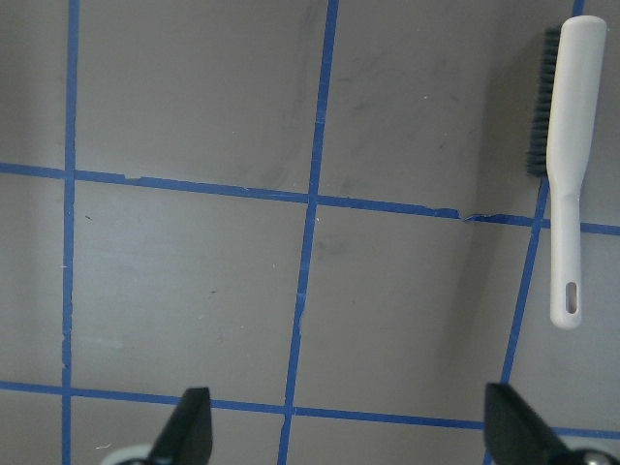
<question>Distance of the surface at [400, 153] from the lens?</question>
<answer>The camera is 0.452 m from the surface at [400, 153].</answer>
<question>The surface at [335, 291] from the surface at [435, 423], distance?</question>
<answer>My estimate is 0.197 m.</answer>
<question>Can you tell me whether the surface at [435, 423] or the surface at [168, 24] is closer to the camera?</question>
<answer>The surface at [168, 24] is closer.</answer>
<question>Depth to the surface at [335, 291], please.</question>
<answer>That's 0.478 m.</answer>
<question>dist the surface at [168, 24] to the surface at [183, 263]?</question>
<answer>Roughly 0.233 m.</answer>
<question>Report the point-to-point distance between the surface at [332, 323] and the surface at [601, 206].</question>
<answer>Best guess: 0.306 m.</answer>
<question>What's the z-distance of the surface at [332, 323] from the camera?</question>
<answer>That's 0.485 m.</answer>
